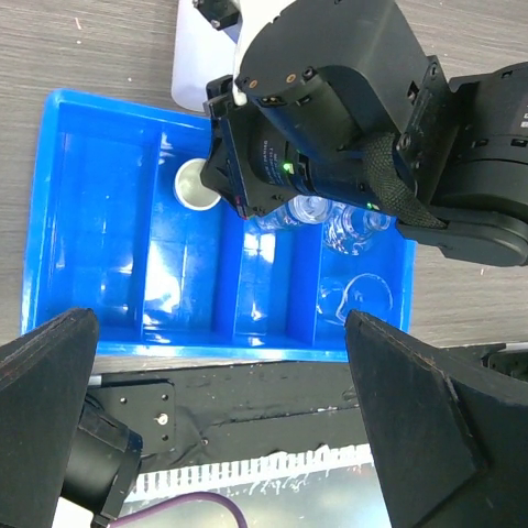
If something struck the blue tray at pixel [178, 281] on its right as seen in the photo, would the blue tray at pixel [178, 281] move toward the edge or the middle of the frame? The edge.
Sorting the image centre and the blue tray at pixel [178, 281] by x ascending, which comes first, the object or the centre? The object.
